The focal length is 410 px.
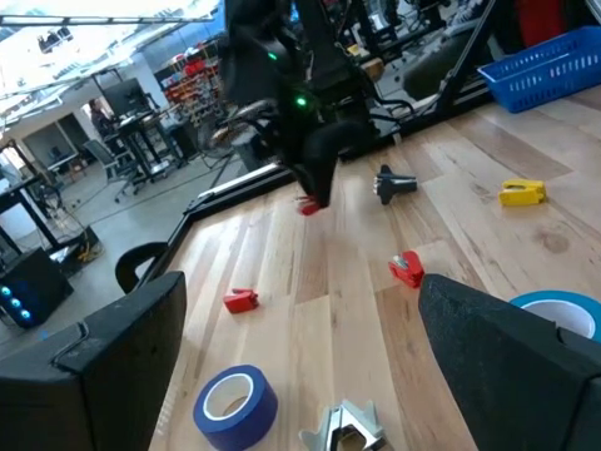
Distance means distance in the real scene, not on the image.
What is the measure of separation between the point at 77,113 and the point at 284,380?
5481 millimetres

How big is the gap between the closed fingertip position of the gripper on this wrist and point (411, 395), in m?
0.202

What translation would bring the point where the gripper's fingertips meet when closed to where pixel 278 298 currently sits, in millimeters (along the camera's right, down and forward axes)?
(-27, 60, 332)

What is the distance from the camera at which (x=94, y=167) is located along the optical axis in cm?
533.5

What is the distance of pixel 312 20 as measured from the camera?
63.5cm

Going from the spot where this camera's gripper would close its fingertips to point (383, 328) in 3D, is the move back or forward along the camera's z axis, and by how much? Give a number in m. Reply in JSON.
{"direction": "forward", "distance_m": 0.228}

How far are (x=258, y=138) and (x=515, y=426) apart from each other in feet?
1.379

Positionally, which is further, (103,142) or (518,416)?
(103,142)

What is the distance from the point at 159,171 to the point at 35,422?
19.146ft

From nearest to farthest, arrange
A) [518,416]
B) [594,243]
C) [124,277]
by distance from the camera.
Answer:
1. [518,416]
2. [594,243]
3. [124,277]

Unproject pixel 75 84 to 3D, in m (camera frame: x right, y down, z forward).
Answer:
(-2.765, -1.734, 4.783)

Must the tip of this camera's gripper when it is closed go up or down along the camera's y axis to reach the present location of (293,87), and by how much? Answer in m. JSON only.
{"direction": "up", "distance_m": 0.176}

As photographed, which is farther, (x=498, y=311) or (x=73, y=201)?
(x=73, y=201)

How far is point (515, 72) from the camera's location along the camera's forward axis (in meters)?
0.685

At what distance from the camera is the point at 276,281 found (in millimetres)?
478

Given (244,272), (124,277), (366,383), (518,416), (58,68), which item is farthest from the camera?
(58,68)

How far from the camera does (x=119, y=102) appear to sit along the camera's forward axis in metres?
4.880

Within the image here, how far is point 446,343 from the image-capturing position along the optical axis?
9.7cm

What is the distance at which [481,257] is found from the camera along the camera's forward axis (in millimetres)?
366

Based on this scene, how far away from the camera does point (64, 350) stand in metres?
0.061

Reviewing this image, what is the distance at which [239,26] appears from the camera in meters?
0.406

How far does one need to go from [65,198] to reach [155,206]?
129.3 cm

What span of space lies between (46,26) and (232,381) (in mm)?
5754

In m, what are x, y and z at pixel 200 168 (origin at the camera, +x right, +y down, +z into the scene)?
(-1.317, -0.749, 5.264)

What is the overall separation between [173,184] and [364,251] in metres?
5.024

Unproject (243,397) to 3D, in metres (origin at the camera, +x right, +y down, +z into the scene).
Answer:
(-0.044, 0.132, 0.306)

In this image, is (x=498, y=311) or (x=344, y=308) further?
(x=344, y=308)
